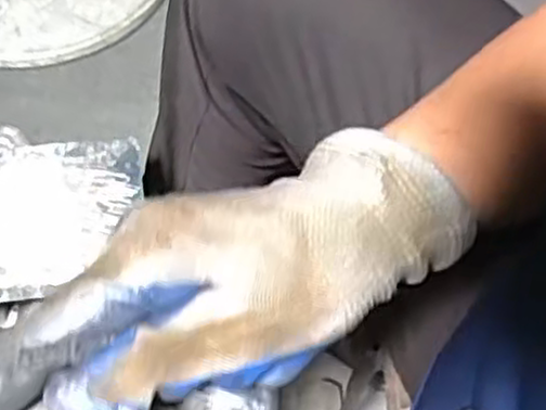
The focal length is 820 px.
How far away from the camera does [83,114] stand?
0.922 m

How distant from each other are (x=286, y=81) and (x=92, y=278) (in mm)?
267

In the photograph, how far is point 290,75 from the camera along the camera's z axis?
18.67 inches

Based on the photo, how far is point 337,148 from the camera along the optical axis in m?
0.286

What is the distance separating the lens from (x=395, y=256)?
0.867ft

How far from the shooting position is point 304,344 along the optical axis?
9.70 inches

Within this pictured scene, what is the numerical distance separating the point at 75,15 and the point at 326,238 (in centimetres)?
77.9

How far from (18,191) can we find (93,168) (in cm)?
5.6

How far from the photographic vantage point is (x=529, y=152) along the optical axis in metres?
0.290

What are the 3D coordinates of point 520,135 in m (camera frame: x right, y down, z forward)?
(0.080, -0.022, 0.287)

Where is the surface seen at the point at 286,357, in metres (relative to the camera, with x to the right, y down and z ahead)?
(0.004, 0.046, 0.246)

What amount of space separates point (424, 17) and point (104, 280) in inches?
11.49

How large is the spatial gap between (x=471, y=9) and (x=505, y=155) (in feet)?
0.700

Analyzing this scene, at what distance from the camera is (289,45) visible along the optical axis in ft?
1.517

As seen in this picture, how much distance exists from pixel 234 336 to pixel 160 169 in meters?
0.454

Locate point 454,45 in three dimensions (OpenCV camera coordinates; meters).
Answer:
(0.095, -0.085, 0.466)

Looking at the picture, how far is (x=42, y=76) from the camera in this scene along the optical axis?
93.6 centimetres

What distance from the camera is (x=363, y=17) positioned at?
46.1cm

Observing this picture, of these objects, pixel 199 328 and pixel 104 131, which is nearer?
pixel 199 328
